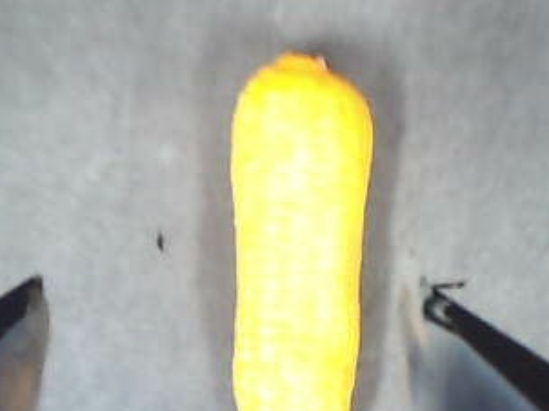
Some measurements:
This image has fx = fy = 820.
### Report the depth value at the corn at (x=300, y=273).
Close to 24.3 centimetres.

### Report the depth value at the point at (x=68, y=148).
Close to 28.8 centimetres.

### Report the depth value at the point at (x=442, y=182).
Close to 27.0 centimetres.

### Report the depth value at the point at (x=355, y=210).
Close to 24.6 centimetres.

